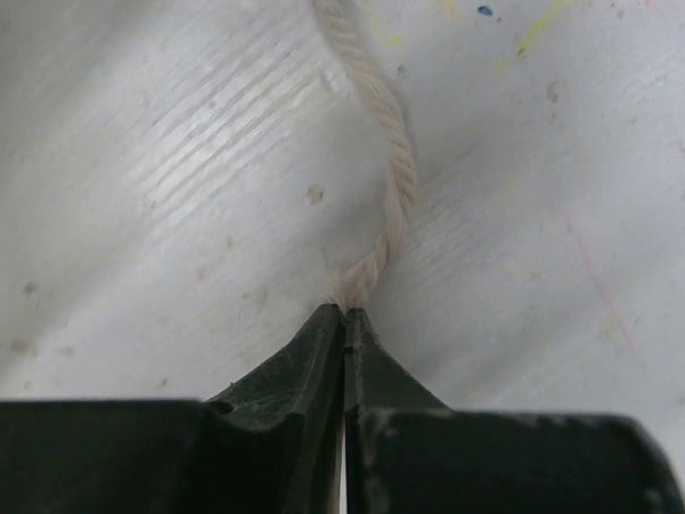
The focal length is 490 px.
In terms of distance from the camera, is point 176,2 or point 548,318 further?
point 548,318

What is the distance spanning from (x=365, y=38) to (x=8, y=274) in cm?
13.0

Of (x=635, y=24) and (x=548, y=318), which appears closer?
(x=635, y=24)

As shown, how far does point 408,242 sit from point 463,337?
1.51 inches

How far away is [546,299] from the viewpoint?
0.16m

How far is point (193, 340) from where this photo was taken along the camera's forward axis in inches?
6.40

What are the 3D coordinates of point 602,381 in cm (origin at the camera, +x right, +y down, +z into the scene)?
(9.2, 4.4, 16.9)

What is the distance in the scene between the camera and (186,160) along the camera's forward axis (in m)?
0.15

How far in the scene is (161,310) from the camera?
160mm

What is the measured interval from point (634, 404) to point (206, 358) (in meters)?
0.15

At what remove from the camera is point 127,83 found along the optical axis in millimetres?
142

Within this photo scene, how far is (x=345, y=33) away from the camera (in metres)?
0.14

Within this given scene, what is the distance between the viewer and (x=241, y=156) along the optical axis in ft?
0.48

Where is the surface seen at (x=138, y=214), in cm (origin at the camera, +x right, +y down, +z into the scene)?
(-6.2, -1.3, 15.2)

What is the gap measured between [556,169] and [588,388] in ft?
0.26

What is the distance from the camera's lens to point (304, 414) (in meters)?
0.07

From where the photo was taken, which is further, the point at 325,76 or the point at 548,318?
the point at 548,318

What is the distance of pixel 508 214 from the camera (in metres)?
0.15

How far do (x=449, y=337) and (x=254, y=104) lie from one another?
0.315 feet

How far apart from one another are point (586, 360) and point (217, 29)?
0.519ft

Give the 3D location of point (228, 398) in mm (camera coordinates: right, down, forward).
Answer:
(-18, 23, 80)
